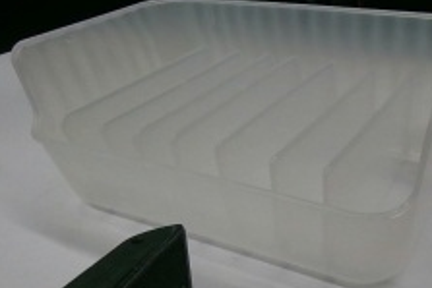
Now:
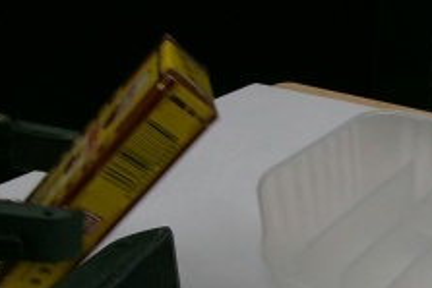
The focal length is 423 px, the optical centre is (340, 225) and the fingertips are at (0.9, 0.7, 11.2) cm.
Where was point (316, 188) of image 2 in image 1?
[100, 73]
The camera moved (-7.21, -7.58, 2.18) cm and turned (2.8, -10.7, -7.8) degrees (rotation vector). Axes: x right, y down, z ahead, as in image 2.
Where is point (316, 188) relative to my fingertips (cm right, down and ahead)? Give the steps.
Same point in image 1: (100, 73)
Lens distortion: small
With the camera's turn undone = (100, 73) rotated by (-2.8, 10.7, 7.8) degrees = (217, 83)
Disparity in y = 83 - 188 = -105 px
Pixels from centre = 83 - 225 = -142 px
Depth = (focal length * move down - pixels from centre * move ahead) / disparity = (423 * (-7.58) - (-142) * 2.18) / (-105) = (-3206.34 - (-309.56)) / (-105) = -2896.78 / (-105) = 27.6 cm
Right of the camera = (x - centre x) * depth / focal length = (316 - 340) * 27.6 / 423 = -1.6 cm
Down from the camera = (y - centre y) * depth / focal length = (188 - 225) * 27.6 / 423 = -2.4 cm
From the fingertips = (right, down, depth) - fingertips = (-1.6, -2.4, 27.6) - (0.9, 0.7, 11.2) = (-2.5, -3.1, 16.4) cm
Between the fingers? no
